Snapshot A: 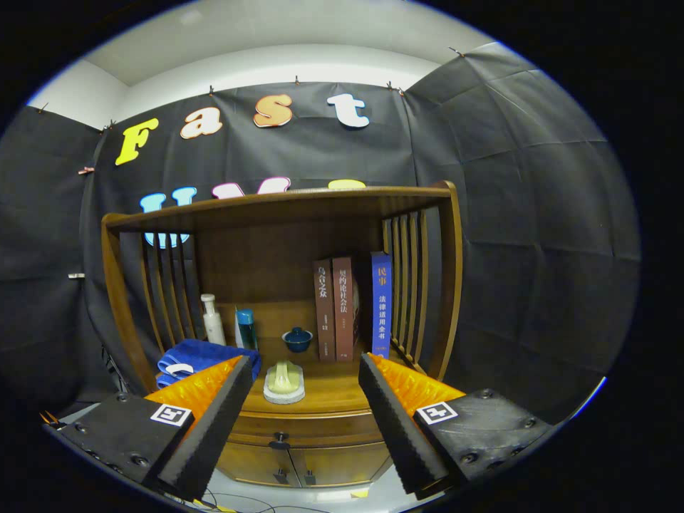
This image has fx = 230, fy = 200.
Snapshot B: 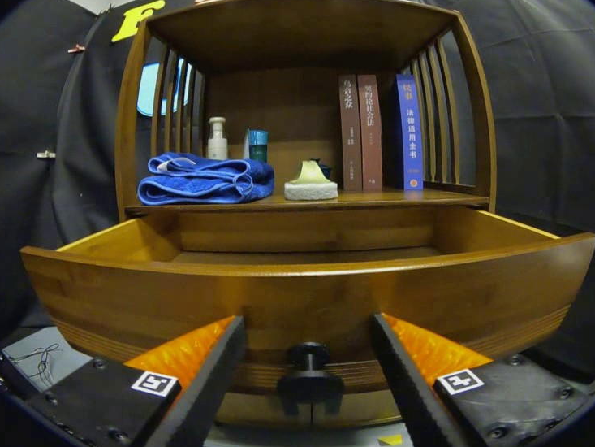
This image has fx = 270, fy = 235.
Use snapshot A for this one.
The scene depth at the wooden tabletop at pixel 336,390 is thirty-seven centimetres.
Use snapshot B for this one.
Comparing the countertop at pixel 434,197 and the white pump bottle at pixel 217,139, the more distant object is the white pump bottle.
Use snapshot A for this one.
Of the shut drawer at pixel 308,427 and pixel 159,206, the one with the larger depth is pixel 159,206.
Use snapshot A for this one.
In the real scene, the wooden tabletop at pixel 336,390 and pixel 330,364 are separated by ten centimetres, point to point.
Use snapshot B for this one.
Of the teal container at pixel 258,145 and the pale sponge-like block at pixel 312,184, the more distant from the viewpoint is the teal container.
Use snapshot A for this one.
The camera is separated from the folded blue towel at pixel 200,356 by thirty-six centimetres.
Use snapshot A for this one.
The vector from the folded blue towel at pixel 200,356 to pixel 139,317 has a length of eighty-seven centimetres.
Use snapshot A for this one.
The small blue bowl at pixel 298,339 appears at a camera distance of fifty-two centimetres.
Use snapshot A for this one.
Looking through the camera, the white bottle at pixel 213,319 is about forty-seven centimetres away.
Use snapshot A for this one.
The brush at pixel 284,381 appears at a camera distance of thirty-four centimetres.
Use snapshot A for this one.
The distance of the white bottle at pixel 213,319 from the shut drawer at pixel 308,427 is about thirty-six centimetres.
